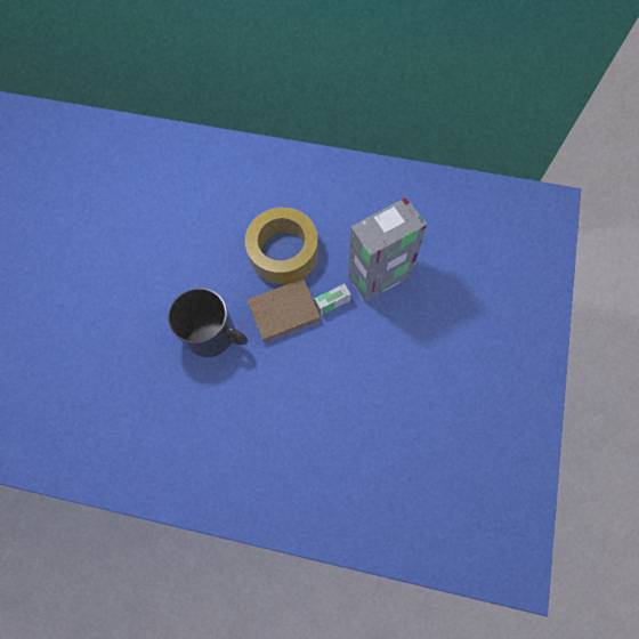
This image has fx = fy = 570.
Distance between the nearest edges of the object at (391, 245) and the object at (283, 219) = 0.059 m
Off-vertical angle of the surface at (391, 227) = 90°
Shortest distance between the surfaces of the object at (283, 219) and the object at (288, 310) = 0.006 m
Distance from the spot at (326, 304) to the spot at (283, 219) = 0.159 m
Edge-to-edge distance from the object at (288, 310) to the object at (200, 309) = 0.025 m
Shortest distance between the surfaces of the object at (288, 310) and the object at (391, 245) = 0.070 m
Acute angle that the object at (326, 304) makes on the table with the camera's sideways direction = 27°
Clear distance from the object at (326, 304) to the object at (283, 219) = 0.051 m
